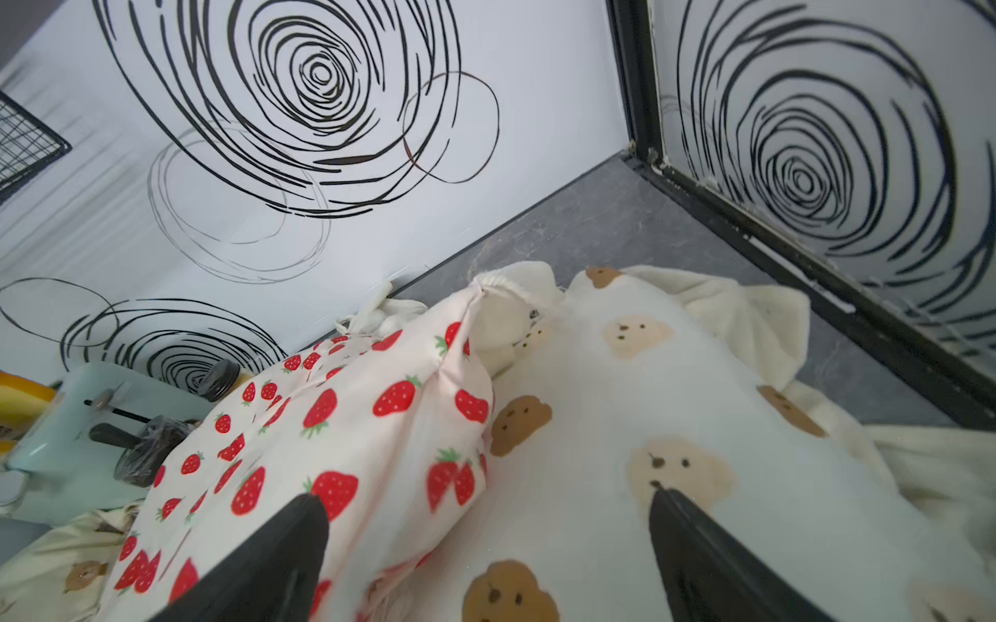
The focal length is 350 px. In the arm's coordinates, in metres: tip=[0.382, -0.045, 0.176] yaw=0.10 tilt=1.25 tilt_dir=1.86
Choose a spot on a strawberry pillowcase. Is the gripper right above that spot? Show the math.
Strawberry pillowcase: at (358, 424)
Going straight down, the gripper lands at: (572, 553)
Error right in the picture ≈ -0.065 m
Error up in the picture ≈ 0.038 m
Picture right, in the arm's axes = (cos(yaw), sin(yaw)) = (cos(0.10), sin(0.10)) = (0.995, 0.100)
Picture up, in the arm's axes = (-sin(yaw), cos(yaw)) = (-0.100, 0.995)
Move = error right × picture right + error up × picture up = -0.065 × (0.995, 0.100) + 0.038 × (-0.100, 0.995) = (-0.068, 0.031) m
Target = tip + move = (0.382, -0.045) + (-0.068, 0.031) = (0.314, -0.014) m
Distance to move = √((-0.068)² + 0.031²) = 0.075 m
Lined up (within 0.02 m)? 0.075 ≥ 0.02, so no
